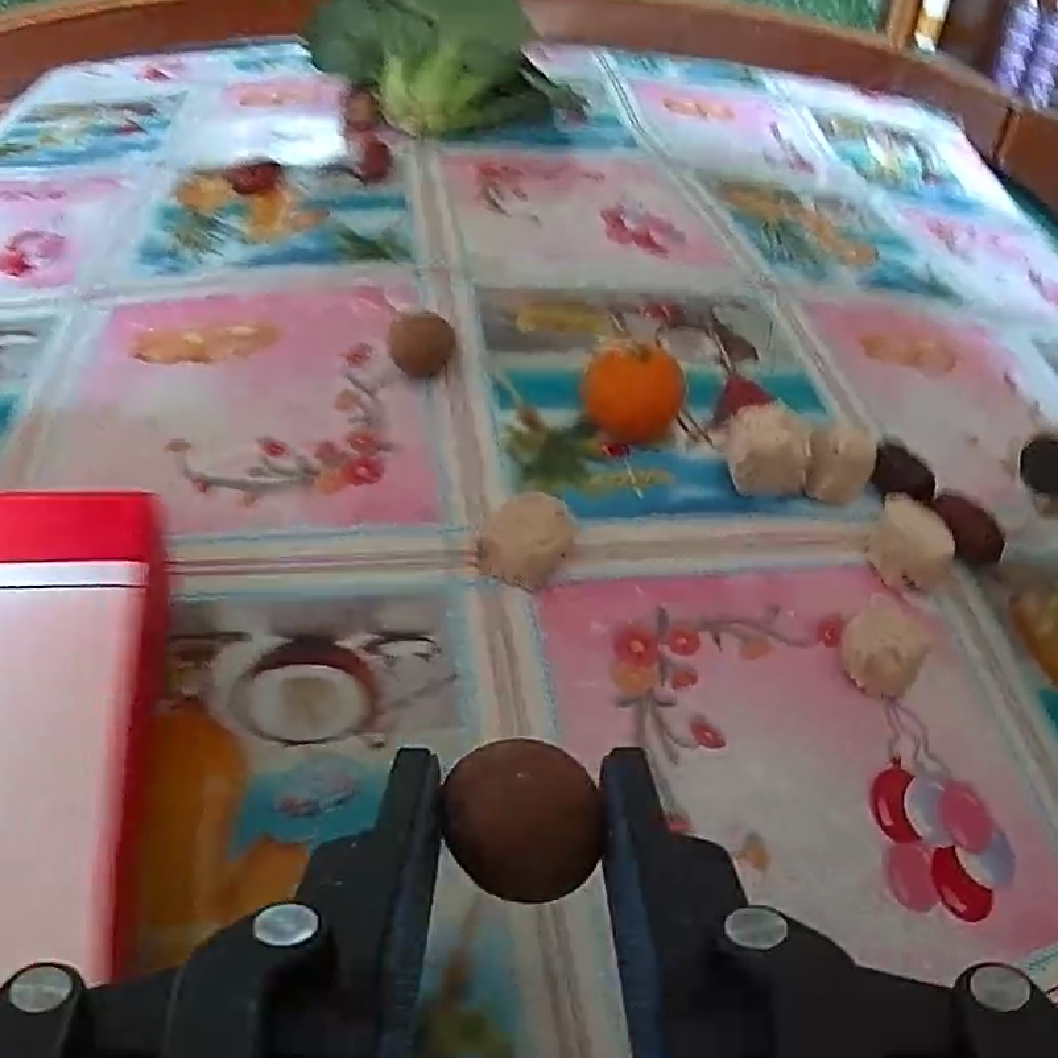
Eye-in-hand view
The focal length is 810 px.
> If the brown round fruit located at (519, 800) were perfectly sharp in this shot, would any blur on the orange located at (628, 383) come from it being in front of the focus or behind the focus?
behind the focus
> If this picture were rotated 90 degrees counterclockwise, which of the brown round fruit located at (519, 800) or the orange located at (628, 383) would be further left?
the orange
